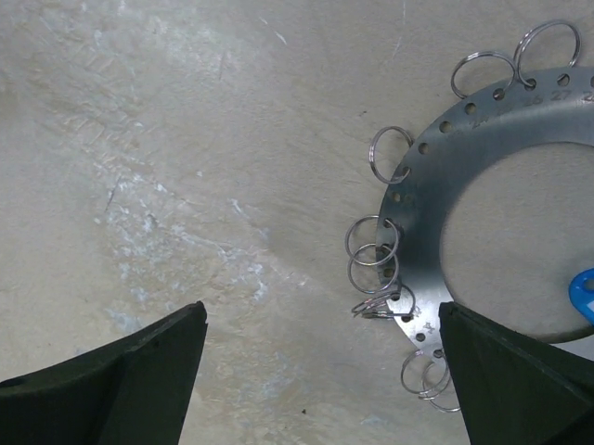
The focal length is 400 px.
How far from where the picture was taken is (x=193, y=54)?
175 mm

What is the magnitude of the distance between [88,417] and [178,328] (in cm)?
4.5

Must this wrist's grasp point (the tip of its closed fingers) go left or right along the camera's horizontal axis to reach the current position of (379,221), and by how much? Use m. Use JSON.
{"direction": "right", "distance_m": 0.026}

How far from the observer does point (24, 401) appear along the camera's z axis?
0.06 m

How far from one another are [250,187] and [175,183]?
3.6 cm

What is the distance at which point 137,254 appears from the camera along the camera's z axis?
20.8cm

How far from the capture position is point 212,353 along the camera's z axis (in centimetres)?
21.3

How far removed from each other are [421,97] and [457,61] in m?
0.02

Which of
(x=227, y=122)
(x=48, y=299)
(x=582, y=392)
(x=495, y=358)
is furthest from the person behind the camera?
(x=48, y=299)

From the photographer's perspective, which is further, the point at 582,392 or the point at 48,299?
the point at 48,299

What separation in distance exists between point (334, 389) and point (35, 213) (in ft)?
0.58

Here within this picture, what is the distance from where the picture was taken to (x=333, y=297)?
0.19 m

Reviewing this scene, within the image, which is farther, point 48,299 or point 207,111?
point 48,299

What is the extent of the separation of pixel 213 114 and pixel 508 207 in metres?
0.13

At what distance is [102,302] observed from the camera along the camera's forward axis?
22.1cm

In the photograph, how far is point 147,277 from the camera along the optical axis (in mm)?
211

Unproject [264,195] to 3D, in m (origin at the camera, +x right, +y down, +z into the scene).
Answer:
(-0.014, -0.012, 0.184)

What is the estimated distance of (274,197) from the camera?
0.18 metres

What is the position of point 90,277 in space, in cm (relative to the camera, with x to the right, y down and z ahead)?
(-10.8, 2.9, 21.9)

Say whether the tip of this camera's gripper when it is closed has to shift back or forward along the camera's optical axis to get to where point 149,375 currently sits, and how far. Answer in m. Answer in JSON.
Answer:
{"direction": "back", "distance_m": 0.045}

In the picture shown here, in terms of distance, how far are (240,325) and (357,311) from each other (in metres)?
0.06

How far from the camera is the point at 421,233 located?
171mm

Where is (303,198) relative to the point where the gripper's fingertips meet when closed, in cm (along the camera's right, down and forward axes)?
(-0.6, -3.9, 3.3)

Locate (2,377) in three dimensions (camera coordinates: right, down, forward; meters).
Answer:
(-0.177, 0.094, 0.254)

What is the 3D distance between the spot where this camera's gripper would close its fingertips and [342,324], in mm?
51

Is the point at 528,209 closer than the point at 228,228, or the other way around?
the point at 528,209

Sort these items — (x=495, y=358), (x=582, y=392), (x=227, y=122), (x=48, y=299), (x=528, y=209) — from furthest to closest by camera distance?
(x=48, y=299)
(x=227, y=122)
(x=528, y=209)
(x=495, y=358)
(x=582, y=392)
